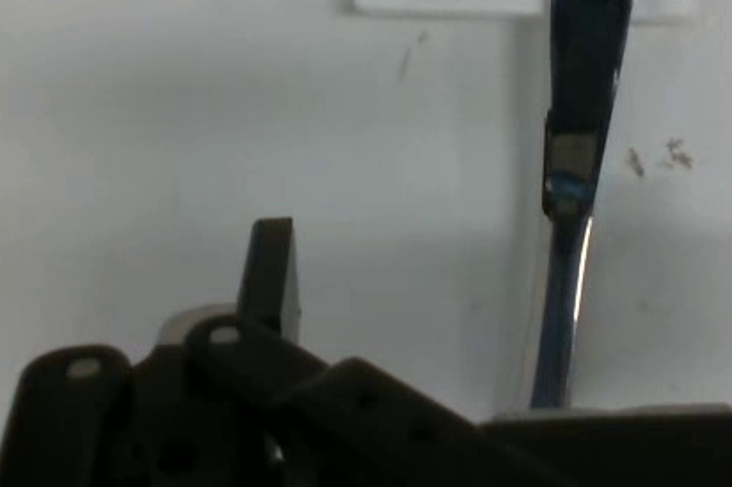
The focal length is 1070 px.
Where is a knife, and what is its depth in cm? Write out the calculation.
Position in the image: (599, 31)
Edges: (549, 42), (623, 53)
Size in the image = sqrt((623 - 549)^2 + (53 - 42)^2) = 75 px
True size ≈ 1.6 cm
Depth = focal length * true size / size in the image = 1070 * 1.6 / 75 = 22.8 cm
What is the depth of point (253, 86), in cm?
26.8
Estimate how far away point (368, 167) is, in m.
0.264
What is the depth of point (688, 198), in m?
0.249
